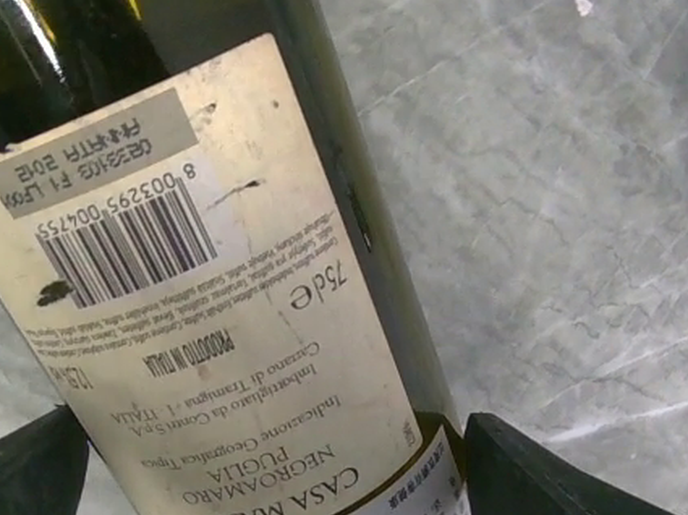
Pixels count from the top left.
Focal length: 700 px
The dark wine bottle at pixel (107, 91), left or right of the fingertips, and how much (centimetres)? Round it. Roughly 2 centimetres left for the dark wine bottle at pixel (107, 91).
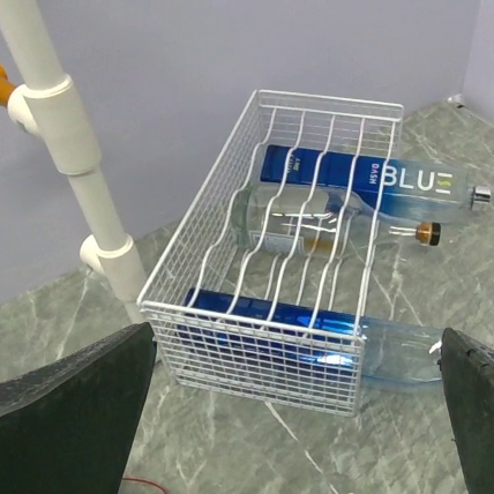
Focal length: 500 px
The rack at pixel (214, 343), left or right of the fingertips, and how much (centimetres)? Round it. Roughly 9 centimetres left for the rack at pixel (214, 343).
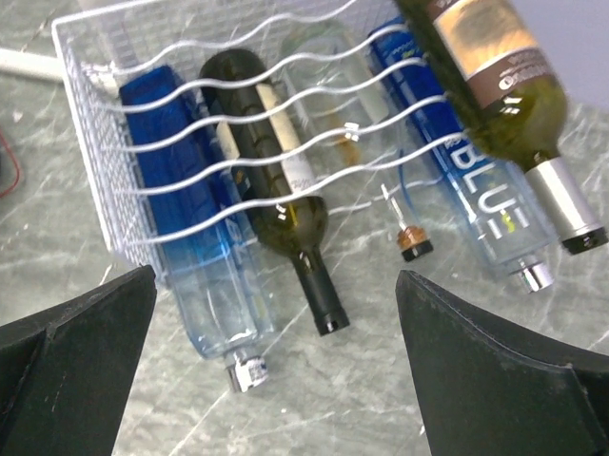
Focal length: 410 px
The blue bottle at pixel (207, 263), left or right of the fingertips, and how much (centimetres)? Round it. Roughly 6 centimetres left for the blue bottle at pixel (207, 263).
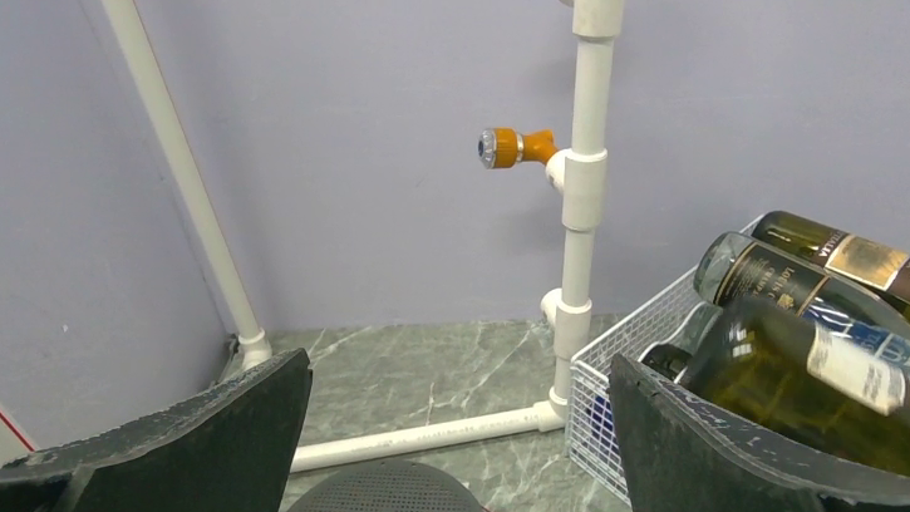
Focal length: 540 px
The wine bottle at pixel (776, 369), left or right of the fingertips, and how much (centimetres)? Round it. Roughly 15 centimetres right for the wine bottle at pixel (776, 369).
